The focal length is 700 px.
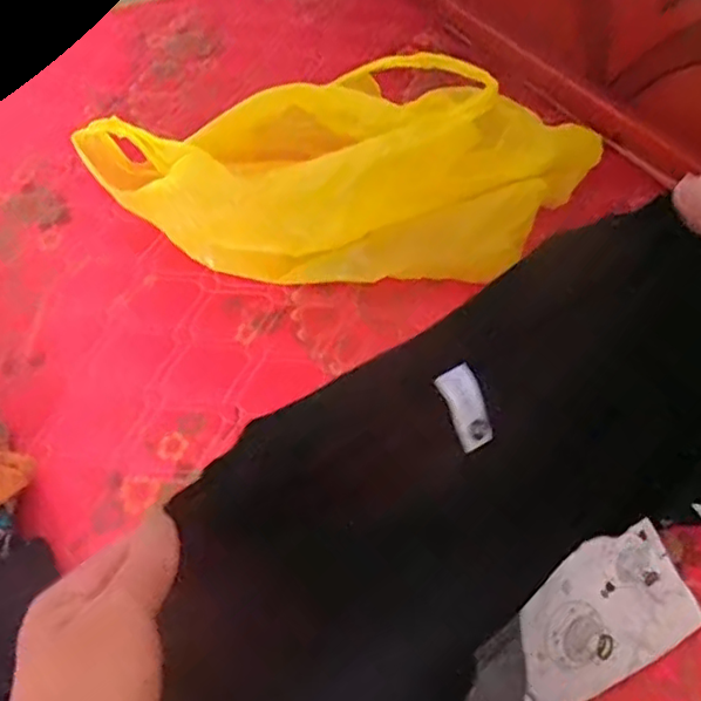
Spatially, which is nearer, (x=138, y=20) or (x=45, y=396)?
(x=45, y=396)

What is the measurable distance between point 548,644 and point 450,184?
63.6cm

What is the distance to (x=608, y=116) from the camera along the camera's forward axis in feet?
4.189

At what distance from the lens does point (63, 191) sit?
1164mm

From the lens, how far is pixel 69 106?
4.312 ft

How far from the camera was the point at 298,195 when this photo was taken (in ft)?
3.319

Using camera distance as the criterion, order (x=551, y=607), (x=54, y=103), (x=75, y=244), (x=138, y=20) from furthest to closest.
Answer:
(x=138, y=20) > (x=54, y=103) > (x=75, y=244) > (x=551, y=607)

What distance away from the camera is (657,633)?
763 millimetres

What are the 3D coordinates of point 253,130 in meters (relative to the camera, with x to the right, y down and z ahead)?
(-0.156, -0.353, 1.126)

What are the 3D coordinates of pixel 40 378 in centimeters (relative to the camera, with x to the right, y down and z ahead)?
(-43.9, 3.9, 99.2)

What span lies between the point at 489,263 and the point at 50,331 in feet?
2.160

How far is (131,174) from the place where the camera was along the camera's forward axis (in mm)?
1048

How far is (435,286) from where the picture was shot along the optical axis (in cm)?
103.9

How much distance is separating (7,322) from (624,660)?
3.027ft

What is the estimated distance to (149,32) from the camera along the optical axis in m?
1.545

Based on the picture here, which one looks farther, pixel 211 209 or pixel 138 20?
pixel 138 20

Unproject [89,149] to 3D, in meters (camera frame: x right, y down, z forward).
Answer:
(-0.403, -0.311, 1.083)

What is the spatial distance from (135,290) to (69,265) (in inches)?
4.64

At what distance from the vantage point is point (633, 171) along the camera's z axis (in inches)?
49.26

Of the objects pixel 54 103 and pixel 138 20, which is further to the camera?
pixel 138 20

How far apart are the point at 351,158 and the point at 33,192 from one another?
55.7cm

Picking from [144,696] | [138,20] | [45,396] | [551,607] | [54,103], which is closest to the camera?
[144,696]

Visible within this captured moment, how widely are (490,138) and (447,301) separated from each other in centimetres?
24.7
